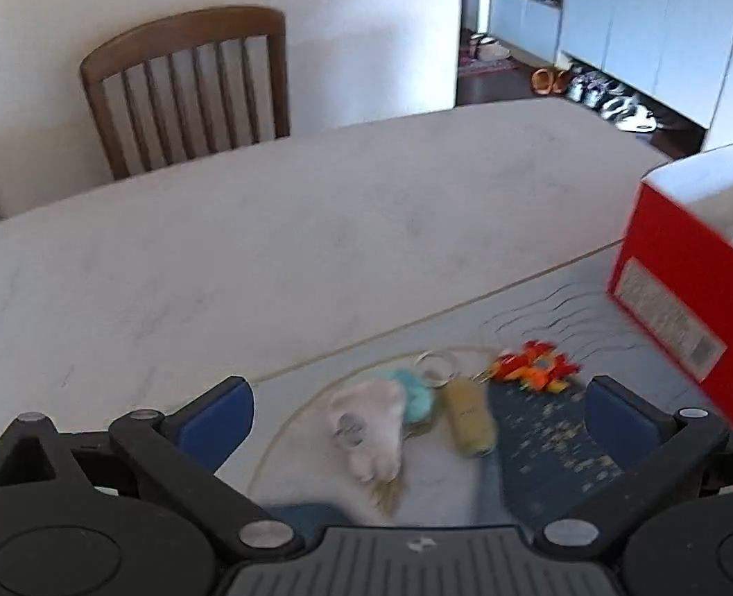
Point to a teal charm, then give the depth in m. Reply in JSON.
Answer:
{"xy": [414, 388], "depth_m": 0.301}

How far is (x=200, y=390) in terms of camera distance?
0.329 meters

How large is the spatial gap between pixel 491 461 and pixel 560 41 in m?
2.664

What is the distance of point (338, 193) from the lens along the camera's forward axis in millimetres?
481

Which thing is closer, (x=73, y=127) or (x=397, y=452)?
(x=397, y=452)

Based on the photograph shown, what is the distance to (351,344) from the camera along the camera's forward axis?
1.162 feet

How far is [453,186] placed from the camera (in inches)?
19.01

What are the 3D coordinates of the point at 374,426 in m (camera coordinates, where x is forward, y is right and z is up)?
(0.273, 0.004, -0.069)

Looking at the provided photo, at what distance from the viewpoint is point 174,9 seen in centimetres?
93.7

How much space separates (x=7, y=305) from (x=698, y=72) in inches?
91.05

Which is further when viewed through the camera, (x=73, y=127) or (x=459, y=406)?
(x=73, y=127)

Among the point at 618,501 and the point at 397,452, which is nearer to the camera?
the point at 618,501

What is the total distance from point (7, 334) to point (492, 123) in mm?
552

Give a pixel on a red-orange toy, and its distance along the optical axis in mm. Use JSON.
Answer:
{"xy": [533, 367], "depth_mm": 318}

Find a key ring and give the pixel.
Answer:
[469,413]

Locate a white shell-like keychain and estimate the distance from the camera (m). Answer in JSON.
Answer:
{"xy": [367, 422], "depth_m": 0.275}

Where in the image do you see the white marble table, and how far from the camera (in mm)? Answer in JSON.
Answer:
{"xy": [218, 239], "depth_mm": 438}

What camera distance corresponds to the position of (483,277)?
39.6 centimetres

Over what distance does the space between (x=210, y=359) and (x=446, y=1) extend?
3.971ft

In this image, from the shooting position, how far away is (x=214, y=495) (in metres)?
0.071

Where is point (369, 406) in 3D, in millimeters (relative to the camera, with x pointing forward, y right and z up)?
(277, 1, -59)

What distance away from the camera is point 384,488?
280 millimetres
